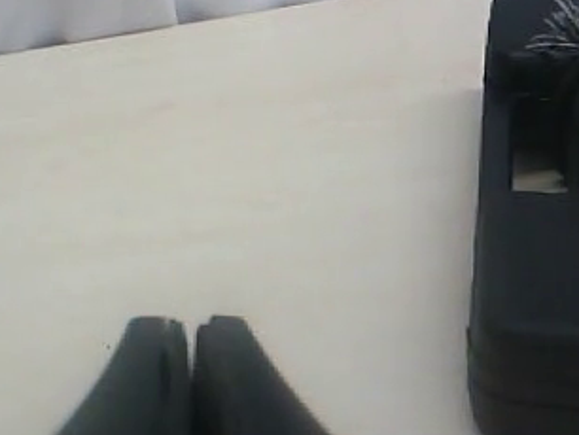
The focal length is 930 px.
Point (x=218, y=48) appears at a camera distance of 584 mm.
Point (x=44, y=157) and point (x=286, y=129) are 133 mm apart.
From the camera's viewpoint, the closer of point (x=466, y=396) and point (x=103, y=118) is point (x=466, y=396).
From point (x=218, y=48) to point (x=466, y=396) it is 305 mm.
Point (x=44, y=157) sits 497 mm from the camera.
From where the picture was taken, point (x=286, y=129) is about 504 mm away.
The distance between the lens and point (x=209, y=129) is 509 mm.
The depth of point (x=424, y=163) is 472 mm.
